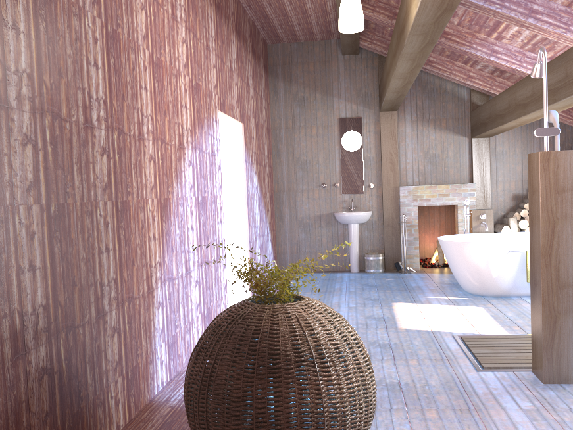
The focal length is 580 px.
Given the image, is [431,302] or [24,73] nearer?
[24,73]

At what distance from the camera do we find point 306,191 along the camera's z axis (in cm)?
930

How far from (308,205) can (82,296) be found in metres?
6.59

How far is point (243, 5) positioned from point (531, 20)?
139 inches

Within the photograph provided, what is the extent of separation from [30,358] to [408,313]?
426cm

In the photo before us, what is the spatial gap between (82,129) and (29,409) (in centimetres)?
137

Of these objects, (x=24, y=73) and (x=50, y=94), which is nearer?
(x=24, y=73)

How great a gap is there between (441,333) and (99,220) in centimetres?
326

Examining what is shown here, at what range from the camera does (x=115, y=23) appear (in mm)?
3430

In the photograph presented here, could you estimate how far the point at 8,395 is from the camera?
7.38 ft

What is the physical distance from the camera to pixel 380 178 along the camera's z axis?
361 inches

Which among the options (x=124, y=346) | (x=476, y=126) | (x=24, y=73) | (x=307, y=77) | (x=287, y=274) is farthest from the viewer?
(x=307, y=77)

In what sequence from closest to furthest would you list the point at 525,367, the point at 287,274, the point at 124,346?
the point at 287,274
the point at 124,346
the point at 525,367

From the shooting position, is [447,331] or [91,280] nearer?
[91,280]

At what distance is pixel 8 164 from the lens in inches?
91.1

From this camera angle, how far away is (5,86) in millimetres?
2320

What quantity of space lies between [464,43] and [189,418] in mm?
5574

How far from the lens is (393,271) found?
8928 millimetres

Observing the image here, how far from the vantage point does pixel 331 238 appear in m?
9.29

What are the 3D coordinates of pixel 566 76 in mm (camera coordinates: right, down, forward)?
(2366, -1171, 4980)

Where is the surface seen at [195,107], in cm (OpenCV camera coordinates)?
(-79, -93, 506)

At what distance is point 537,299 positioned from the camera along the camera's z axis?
378 cm

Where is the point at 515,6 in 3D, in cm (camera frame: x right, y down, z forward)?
(204, -186, 524)
